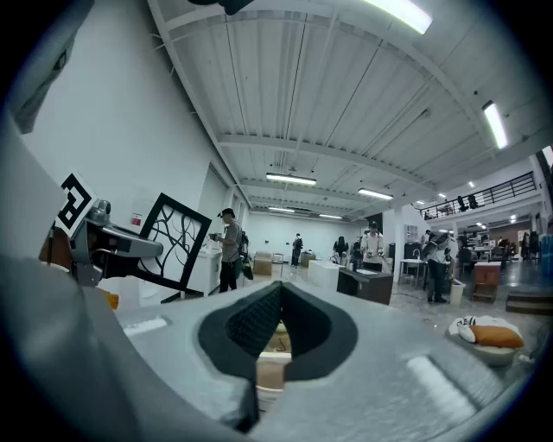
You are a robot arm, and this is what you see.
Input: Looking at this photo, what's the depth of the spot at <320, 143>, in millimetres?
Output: 2199 millimetres
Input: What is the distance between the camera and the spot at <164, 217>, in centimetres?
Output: 19.3 centimetres
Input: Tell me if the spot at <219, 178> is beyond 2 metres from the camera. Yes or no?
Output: Yes
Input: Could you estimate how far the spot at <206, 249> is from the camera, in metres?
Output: 2.236 metres
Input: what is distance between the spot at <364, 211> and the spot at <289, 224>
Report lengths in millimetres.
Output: 3098 millimetres
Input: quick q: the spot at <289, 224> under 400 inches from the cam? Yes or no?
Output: Yes
